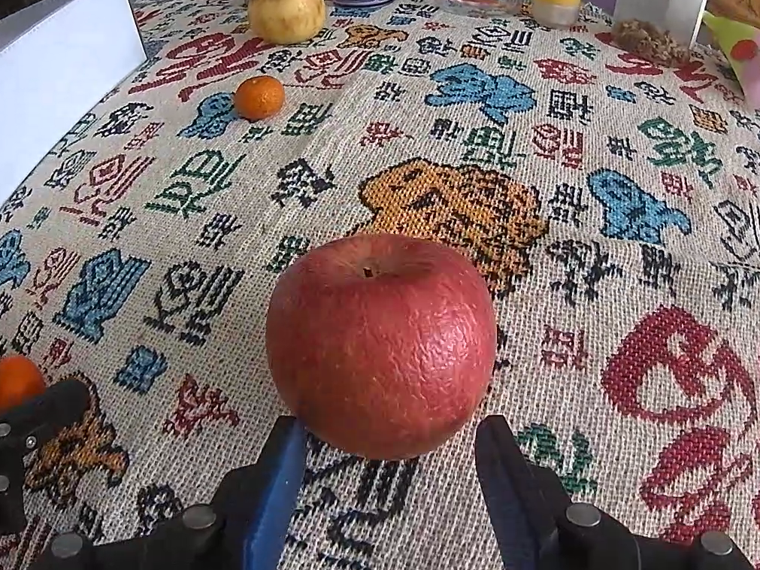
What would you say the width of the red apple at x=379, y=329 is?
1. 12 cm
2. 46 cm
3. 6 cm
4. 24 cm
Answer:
3
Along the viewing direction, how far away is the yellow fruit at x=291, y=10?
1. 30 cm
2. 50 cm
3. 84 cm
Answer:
1
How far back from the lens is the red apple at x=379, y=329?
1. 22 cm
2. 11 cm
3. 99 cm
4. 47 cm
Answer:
2
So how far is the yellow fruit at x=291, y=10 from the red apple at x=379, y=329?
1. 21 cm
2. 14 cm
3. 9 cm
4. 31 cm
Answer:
4
